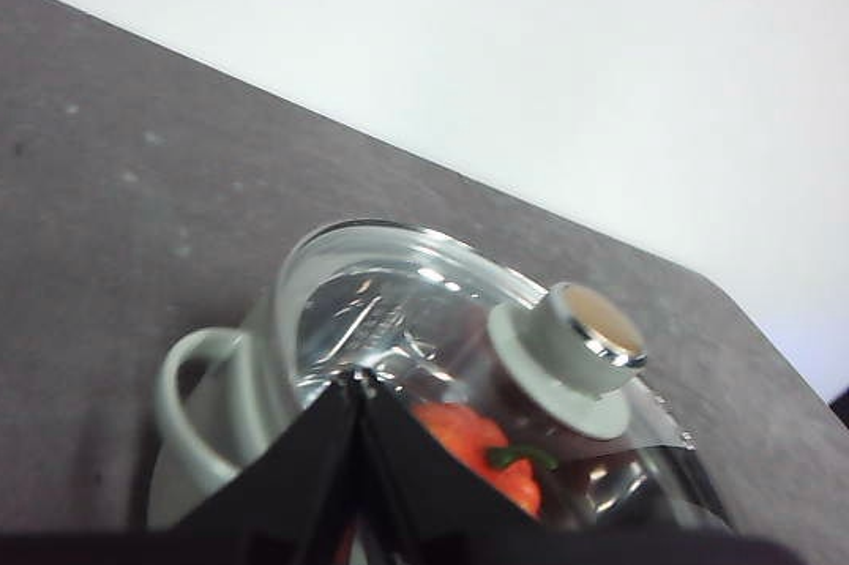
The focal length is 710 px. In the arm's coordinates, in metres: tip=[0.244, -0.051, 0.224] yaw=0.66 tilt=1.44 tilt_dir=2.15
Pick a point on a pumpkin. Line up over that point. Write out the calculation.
Pumpkin: pixel (478, 445)
Going straight down, the gripper lands: below the picture
Gap right in the picture ≈ 0.129 m
Gap up in the picture ≈ 0.147 m
Picture right, in the arm's axes = (cos(yaw), sin(yaw)) = (cos(0.66), sin(0.66)) = (0.790, 0.613)
Picture up, in the arm's axes = (-sin(yaw), cos(yaw)) = (-0.613, 0.790)
Move = gap right × picture right + gap up × picture up = 0.129 × (0.790, 0.613) + 0.147 × (-0.613, 0.790) = (0.012, 0.195) m
Target = tip + move = (0.244, -0.051) + (0.012, 0.195) = (0.256, 0.144) m
Length of the move = √(0.012² + 0.195²) = 0.195 m
Lined up before the move (within 0.02 m)? 0.195 ≥ 0.02, so no
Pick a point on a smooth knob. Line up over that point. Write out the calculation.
Smooth knob: pixel (573, 344)
Going straight down, the gripper lands: below the picture
Gap right in the picture ≈ 0.109 m
Gap up in the picture ≈ 0.114 m
Picture right, in the arm's axes = (cos(yaw), sin(yaw)) = (cos(0.66), sin(0.66)) = (0.790, 0.613)
Picture up, in the arm's axes = (-sin(yaw), cos(yaw)) = (-0.613, 0.790)
Move = gap right × picture right + gap up × picture up = 0.109 × (0.790, 0.613) + 0.114 × (-0.613, 0.790) = (0.016, 0.157) m
Target = tip + move = (0.244, -0.051) + (0.016, 0.157) = (0.260, 0.106) m
Length of the move = √(0.016² + 0.157²) = 0.158 m
Lined up before the move (within 0.02 m)? 0.158 ≥ 0.02, so no
